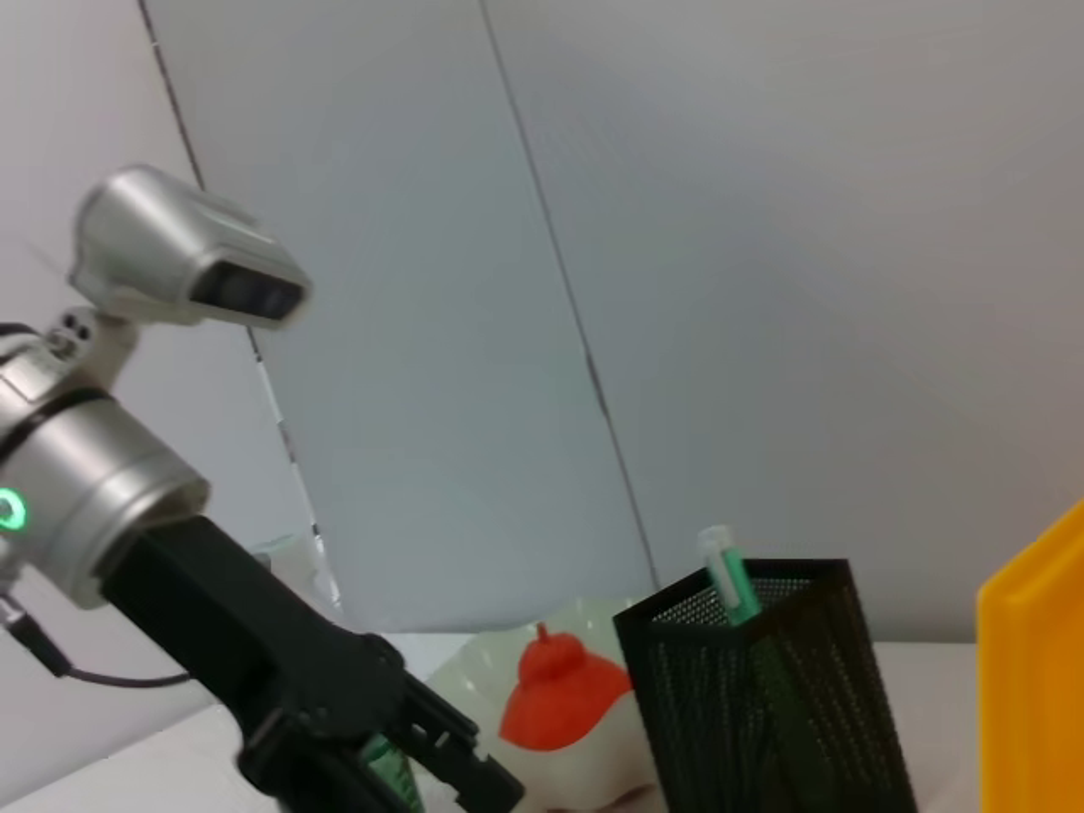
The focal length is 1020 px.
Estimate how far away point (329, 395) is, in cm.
95.8
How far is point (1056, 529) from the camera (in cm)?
33.6
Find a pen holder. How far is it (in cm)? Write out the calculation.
Pixel: (732, 698)
Edge pixels: (650, 736), (878, 672)
Size in pixels = √((878 − 650)² + (736 − 672)²) = 237 px
Actual size ≈ 9.4 cm
Depth = focal length × actual size / size in pixels = 1020 × 9.4 / 237 = 40.5 cm
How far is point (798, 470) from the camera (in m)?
0.650
